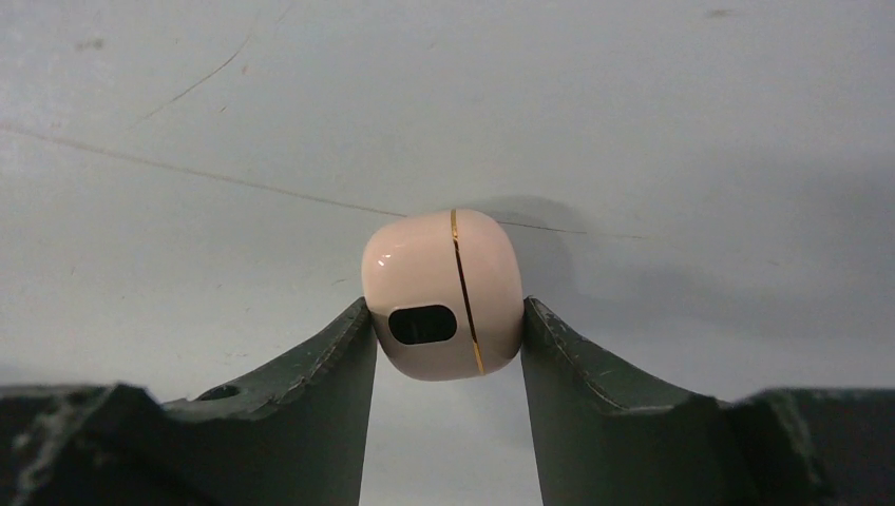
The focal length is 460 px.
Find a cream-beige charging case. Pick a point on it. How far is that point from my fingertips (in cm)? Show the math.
Where the fingertips would meet: pixel (449, 307), depth ≈ 14.9 cm
Cream-beige charging case: pixel (439, 268), depth ≈ 12.0 cm
Ahead = object depth - fingertip depth = 12.0 - 14.9 = -2.9 cm
Right of the fingertips ≈ -0.3 cm
Down from the fingertips ≈ -1.4 cm
Total distance = √(ahead² + right² + down²) = √((-2.9)² + (-0.3)² + (-1.4)²) = 3.2 cm
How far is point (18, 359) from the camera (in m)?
0.169
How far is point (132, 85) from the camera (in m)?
0.127
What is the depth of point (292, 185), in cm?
13.9
